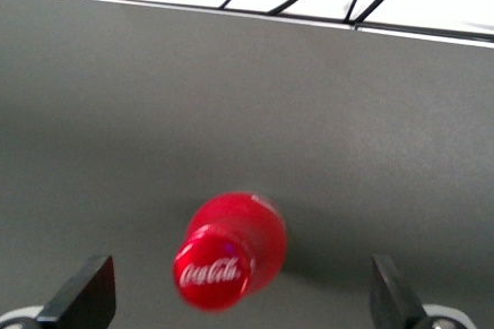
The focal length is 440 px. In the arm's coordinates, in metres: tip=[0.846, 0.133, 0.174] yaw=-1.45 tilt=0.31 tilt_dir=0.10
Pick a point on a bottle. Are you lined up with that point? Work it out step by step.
Bottle: at (231, 253)
Spot straight below the gripper: (242, 251)
Offset right in the picture ~ -0.005 m
Offset up in the picture ~ 0.000 m
Picture right, in the arm's axes = (cos(yaw), sin(yaw)) = (cos(-1.45), sin(-1.45)) = (0.121, -0.993)
Picture up, in the arm's axes = (-sin(yaw), cos(yaw)) = (0.993, 0.121)
Move = offset right * picture right + offset up * picture up = -0.005 * (0.121, -0.993) + 0.000 * (0.993, 0.121) = (-0.001, 0.005) m
Target = tip + move = (0.846, 0.133) + (-0.001, 0.005) = (0.845, 0.138) m
Length of the move = sqrt((-0.001)**2 + 0.005**2) = 0.005 m
Lined up (within 0.02 m)? 0.005 < 0.02, so yes
